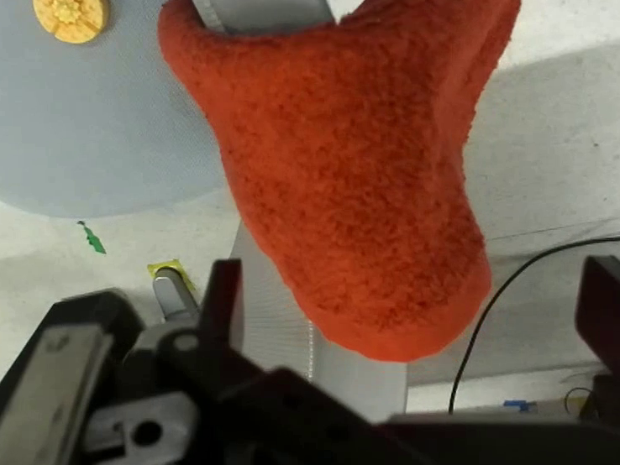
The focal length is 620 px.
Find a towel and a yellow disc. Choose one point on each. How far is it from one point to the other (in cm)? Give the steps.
Towel: pixel (335, 101), depth ≈ 16.2 cm
Yellow disc: pixel (70, 1), depth ≈ 61.6 cm
Difference in the image plane ≈ 30.3 cm
Depth difference = 61.6 − 16.2 = 45.4 cm
Total distance = √(difference in the image plane² + depth difference²) = √(30.3² + 45.4²) = 54.6 cm
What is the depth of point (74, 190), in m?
0.76
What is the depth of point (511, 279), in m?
1.30
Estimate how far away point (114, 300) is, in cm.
148.3
